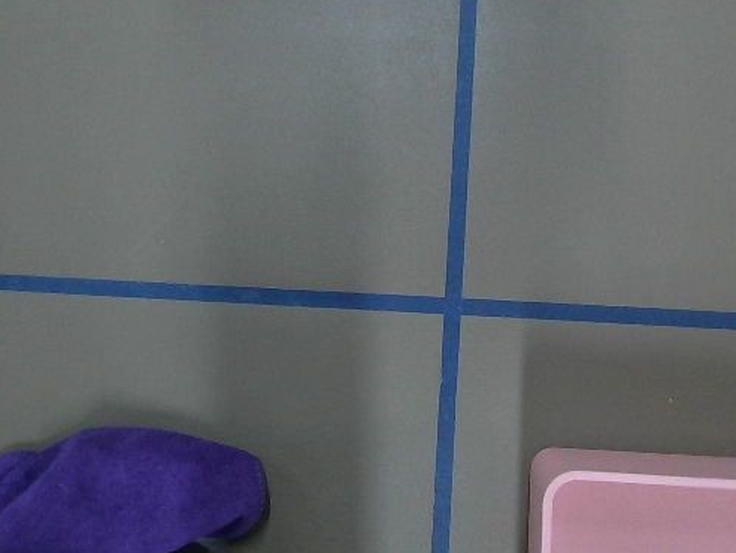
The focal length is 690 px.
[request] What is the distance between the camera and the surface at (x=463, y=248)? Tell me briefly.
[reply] The surface at (x=463, y=248) sits about 40.8 cm away.
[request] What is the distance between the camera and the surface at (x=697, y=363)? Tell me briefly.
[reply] The surface at (x=697, y=363) sits about 39.1 cm away.
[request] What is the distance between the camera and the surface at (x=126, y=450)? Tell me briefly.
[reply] The surface at (x=126, y=450) sits about 39.1 cm away.
